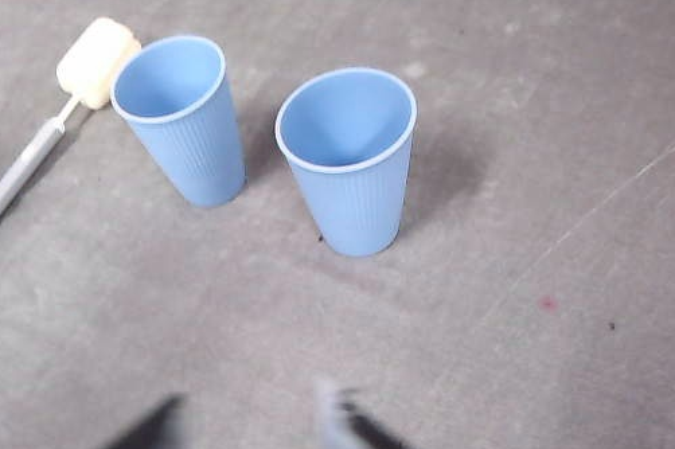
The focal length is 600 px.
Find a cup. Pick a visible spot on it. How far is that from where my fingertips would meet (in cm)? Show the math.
Where the fingertips would meet: at (258, 409), depth: about 13.4 cm
Cup: at (346, 125), depth: about 40.4 cm
Ahead = object depth - fingertip depth = 40.4 - 13.4 = 27.0 cm
Right of the fingertips: about 5.8 cm
Down from the fingertips: about -13.7 cm
Total distance = sqrt(ahead^2 + right^2 + down^2) = sqrt(27.0^2 + 5.8^2 + (-13.7)^2) = 30.8 cm
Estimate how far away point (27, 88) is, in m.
0.625
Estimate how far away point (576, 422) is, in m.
0.344
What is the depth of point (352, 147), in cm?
42.0
